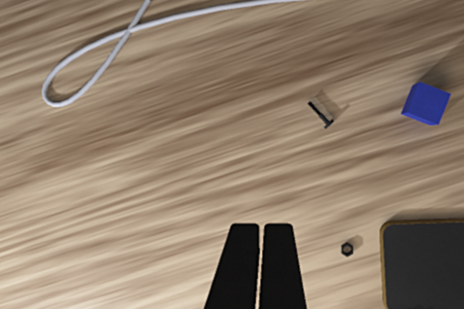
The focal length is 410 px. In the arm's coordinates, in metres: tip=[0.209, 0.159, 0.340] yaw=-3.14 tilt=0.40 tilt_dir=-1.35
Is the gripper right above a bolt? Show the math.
Bolt: at (321, 116)
Where the gripper would land: (302, 161)
Gap right in the picture ≈ 0.015 m
Gap up in the picture ≈ 0.038 m
Picture right, in the arm's axes = (cos(yaw), sin(yaw)) = (cos(-3.14), sin(-3.14)) = (-1.000, -0.002)
Picture up, in the arm's axes = (-sin(yaw), cos(yaw)) = (0.002, -1.000)
Move = gap right × picture right + gap up × picture up = 0.015 × (-1.000, -0.002) + 0.038 × (0.002, -1.000) = (-0.015, -0.038) m
New position = tip + move = (0.209, 0.159) + (-0.015, -0.038) = (0.194, 0.121) m
Distance to move = √((-0.015)² + (-0.038)²) = 0.041 m
Lined up (within 0.02 m)? 0.041 ≥ 0.02, so no
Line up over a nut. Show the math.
Nut: at (347, 245)
Where the gripper would land: (302, 161)
Gap right in the picture ≈ 0.038 m
Gap up in the picture ≈ -0.068 m
Picture right, in the arm's axes = (cos(yaw), sin(yaw)) = (cos(-3.14), sin(-3.14)) = (-1.000, -0.002)
Picture up, in the arm's axes = (-sin(yaw), cos(yaw)) = (0.002, -1.000)
Move = gap right × picture right + gap up × picture up = 0.038 × (-1.000, -0.002) + (-0.068) × (0.002, -1.000) = (-0.038, 0.068) m
New position = tip + move = (0.209, 0.159) + (-0.038, 0.068) = (0.171, 0.227) m
Distance to move = √((-0.038)² + 0.068²) = 0.078 m
Lined up already (within 0.02 m)? 0.078 ≥ 0.02, so no
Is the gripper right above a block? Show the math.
Block: at (425, 104)
Where the gripper would land: (302, 161)
Gap right in the picture ≈ 0.095 m
Gap up in the picture ≈ 0.047 m
Picture right, in the arm's axes = (cos(yaw), sin(yaw)) = (cos(-3.14), sin(-3.14)) = (-1.000, -0.002)
Picture up, in the arm's axes = (-sin(yaw), cos(yaw)) = (0.002, -1.000)
Move = gap right × picture right + gap up × picture up = 0.095 × (-1.000, -0.002) + 0.047 × (0.002, -1.000) = (-0.095, -0.047) m
New position = tip + move = (0.209, 0.159) + (-0.095, -0.047) = (0.114, 0.112) m
Distance to move = √((-0.095)² + (-0.047)²) = 0.106 m
Lined up (within 0.02 m)? 0.106 ≥ 0.02, so no
